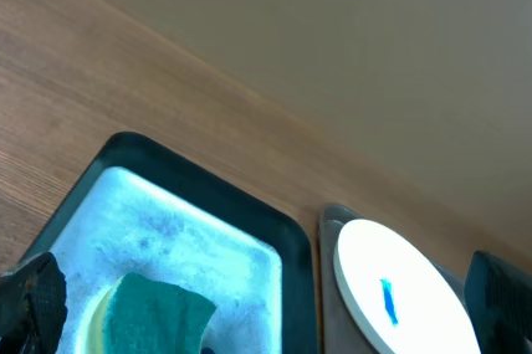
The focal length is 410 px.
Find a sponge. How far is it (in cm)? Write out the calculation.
Pixel: (149, 318)
Opposite edges: (93, 313), (211, 313)
Size in the image = 211 − 93 = 118 px
Actual size ≈ 6.8 cm
Depth = focal length × actual size ÷ size in the image = 410 × 6.8 ÷ 118 = 23.6 cm
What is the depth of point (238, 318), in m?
0.288
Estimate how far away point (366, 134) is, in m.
0.686
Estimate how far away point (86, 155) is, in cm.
32.8
